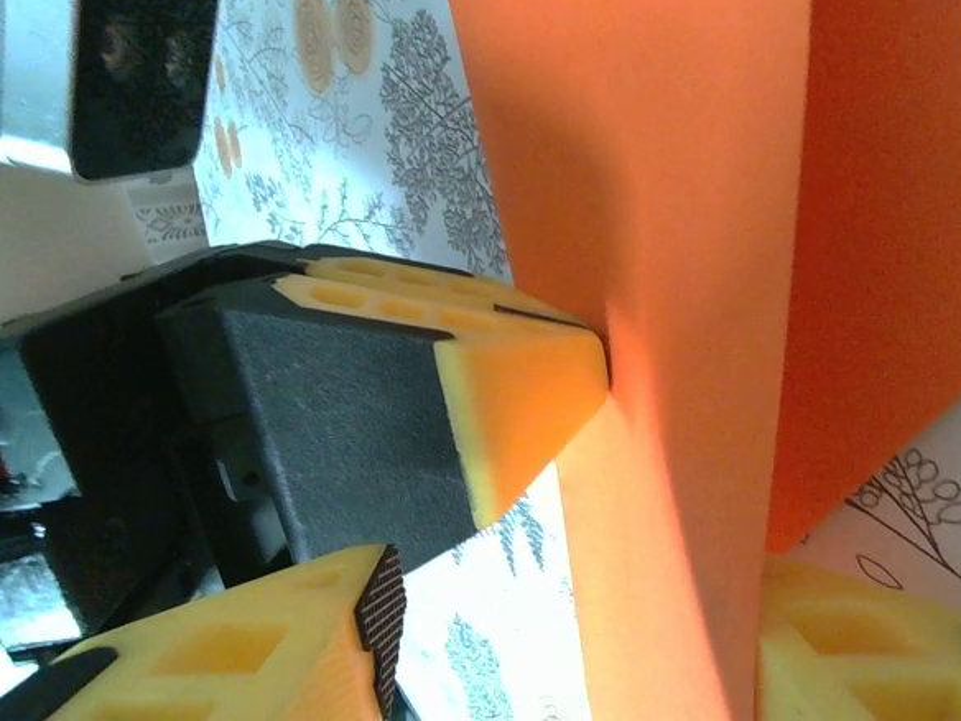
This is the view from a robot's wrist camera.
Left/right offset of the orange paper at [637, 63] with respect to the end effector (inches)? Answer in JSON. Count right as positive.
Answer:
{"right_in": 0.6}
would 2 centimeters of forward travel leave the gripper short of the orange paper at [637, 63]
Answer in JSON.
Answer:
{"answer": true}
